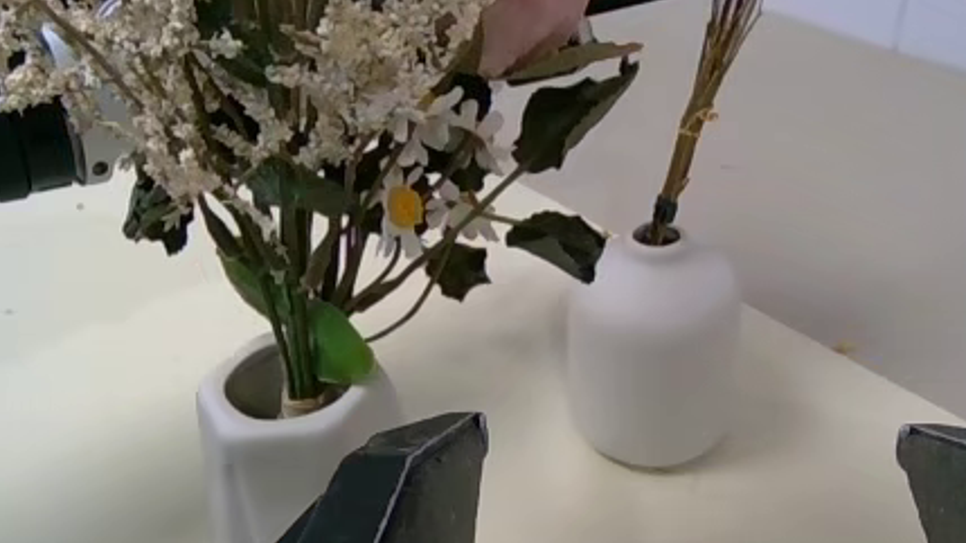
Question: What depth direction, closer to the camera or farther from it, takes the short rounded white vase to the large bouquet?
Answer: closer

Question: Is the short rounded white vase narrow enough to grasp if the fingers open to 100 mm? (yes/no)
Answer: yes

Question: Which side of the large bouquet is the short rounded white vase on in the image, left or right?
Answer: right

